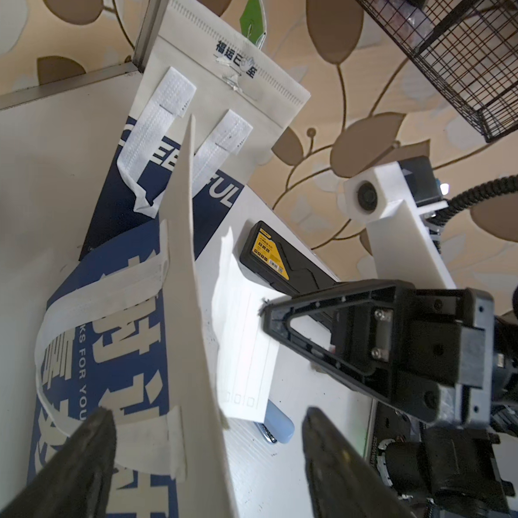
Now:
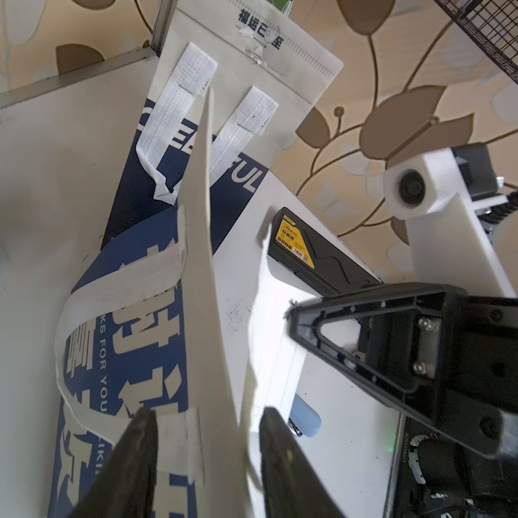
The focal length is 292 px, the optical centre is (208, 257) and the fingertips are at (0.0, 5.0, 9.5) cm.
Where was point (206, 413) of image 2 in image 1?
[189, 414]
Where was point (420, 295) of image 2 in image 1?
[374, 290]
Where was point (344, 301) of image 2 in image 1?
[310, 297]
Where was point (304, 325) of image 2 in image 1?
[275, 320]
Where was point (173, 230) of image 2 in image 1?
[154, 242]
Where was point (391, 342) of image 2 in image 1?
[352, 333]
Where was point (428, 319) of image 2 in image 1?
[382, 310]
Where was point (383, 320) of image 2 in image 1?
[346, 313]
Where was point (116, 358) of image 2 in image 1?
[96, 366]
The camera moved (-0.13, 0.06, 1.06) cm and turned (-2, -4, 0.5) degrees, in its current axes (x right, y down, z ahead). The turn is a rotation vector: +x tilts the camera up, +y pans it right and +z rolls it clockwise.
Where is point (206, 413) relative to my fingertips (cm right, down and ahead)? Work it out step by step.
Match in image 1: (189, 414)
Lens distortion: small, but non-square pixels can throw off triangulation
Depth ≈ 12.4 cm
Right of the camera ≈ -0.1 cm
Down from the camera ≈ 6.2 cm
From the fingertips = (right, down, depth) − fingertips = (-0.1, 6.2, 12.4) − (0.0, 5.0, 9.5) = (-0.1, 1.2, 2.9) cm
Between the fingers? no
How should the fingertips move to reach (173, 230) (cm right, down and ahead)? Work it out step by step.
Match in image 1: (154, 242)
Lens distortion: small
Corrected for the turn = (154, 242) rotated by (2, 4, -0.5) degrees = (175, 232)
Shift in x = 175 − 173 = 2 px, too small to triangulate
Depth ≈ 20.1 cm
Right of the camera ≈ -2.5 cm
Down from the camera ≈ -1.7 cm
From the fingertips = (right, down, depth) − fingertips = (-2.5, -1.7, 20.1) − (0.0, 5.0, 9.5) = (-2.5, -6.7, 10.6) cm
Between the fingers? no
